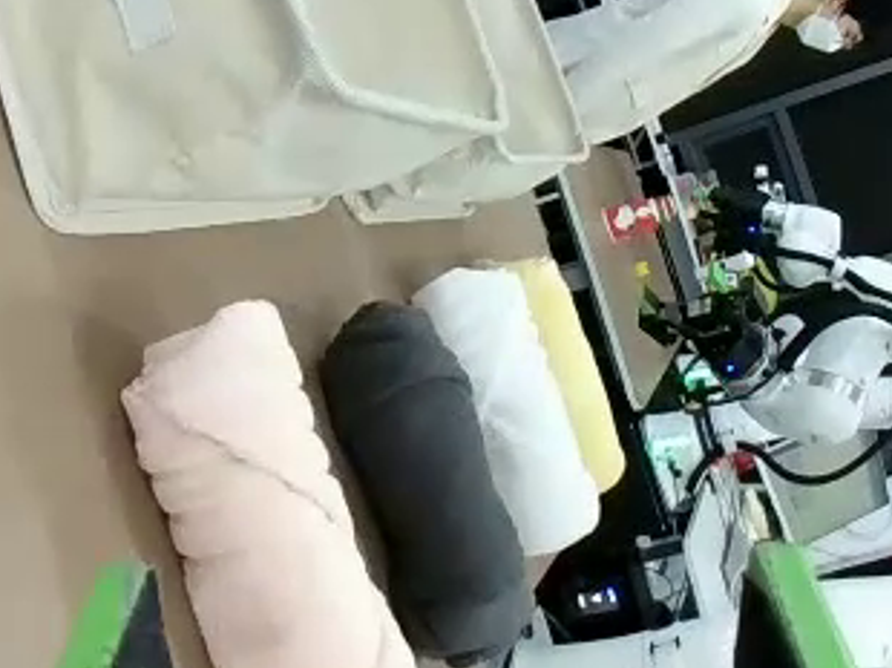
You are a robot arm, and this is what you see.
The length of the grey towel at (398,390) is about 8.1 inches.
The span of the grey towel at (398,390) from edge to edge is 2.6 inches.
